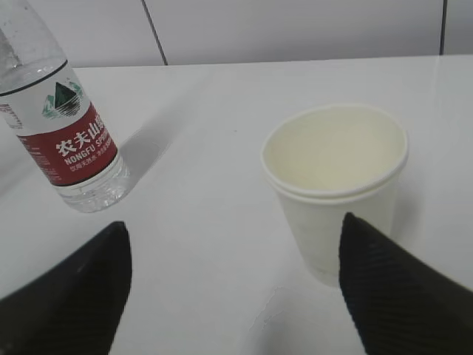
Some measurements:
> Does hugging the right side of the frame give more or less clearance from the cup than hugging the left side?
Less.
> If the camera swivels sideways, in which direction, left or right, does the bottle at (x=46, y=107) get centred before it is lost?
Left.
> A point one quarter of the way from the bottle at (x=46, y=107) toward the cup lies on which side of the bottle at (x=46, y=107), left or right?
Right.
